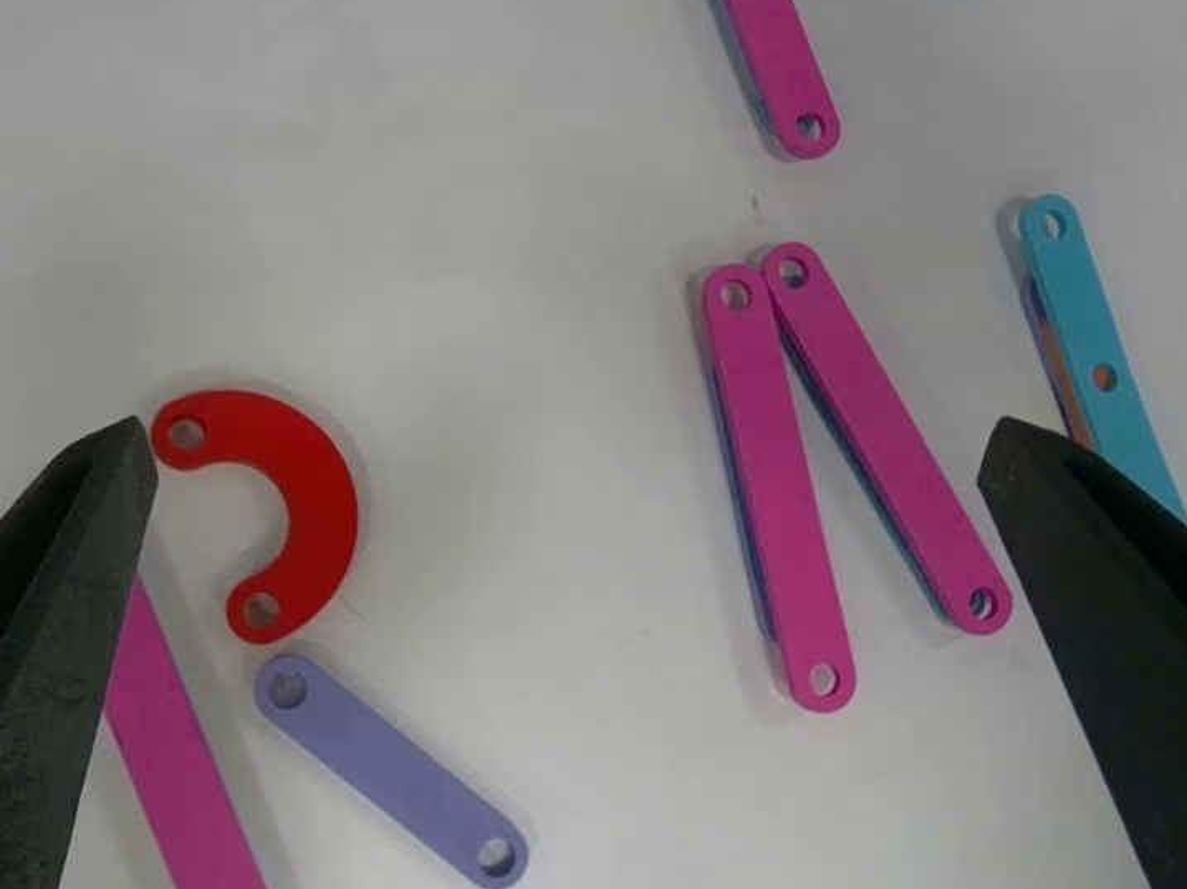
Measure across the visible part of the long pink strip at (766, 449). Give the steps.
Real span ≈ 13.0 cm
Edges: (725, 267), (827, 711)
Span in the image = √((827 − 725)² + (711 − 267)²) = 456 px
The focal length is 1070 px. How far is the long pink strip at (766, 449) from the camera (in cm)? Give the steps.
Distance = focal length × real span / span in the image = 1070 × 13.0 / 456 = 30.5 cm
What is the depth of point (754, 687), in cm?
30.7
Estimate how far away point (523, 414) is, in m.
0.303
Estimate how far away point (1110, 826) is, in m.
0.322
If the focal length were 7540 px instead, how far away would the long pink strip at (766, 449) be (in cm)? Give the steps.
Distance = focal length × real span / span in the image = 7540 × 13.0 / 456 = 215.0 cm
